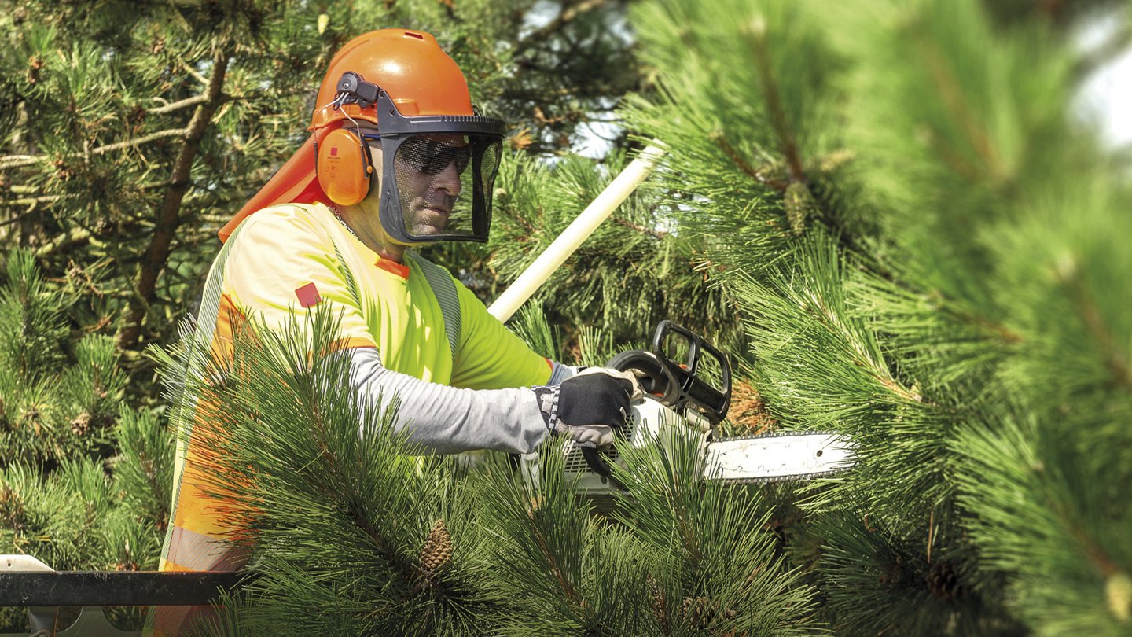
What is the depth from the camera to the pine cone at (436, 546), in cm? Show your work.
Opposite edges: (445, 522), (424, 569)
Real size across the view ≈ 6.5 cm
Size in the image = sqrt((445 - 424)^2 + (569 - 522)^2) = 51 px
Focal length ≈ 3330 px
Depth = focal length * real size / size in the image = 3330 * 6.5 / 51 = 424.4 cm
